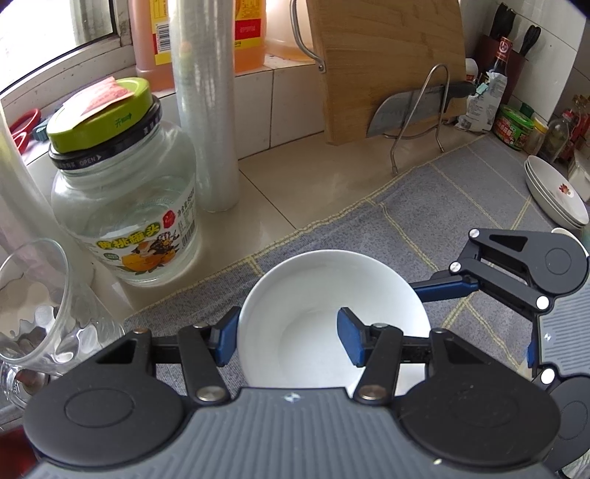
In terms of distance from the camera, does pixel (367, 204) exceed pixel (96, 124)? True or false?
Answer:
True.
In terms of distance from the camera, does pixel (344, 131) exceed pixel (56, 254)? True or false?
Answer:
True.
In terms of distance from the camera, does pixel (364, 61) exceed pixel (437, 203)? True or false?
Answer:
False.
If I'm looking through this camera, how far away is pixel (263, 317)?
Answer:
15.1 cm.
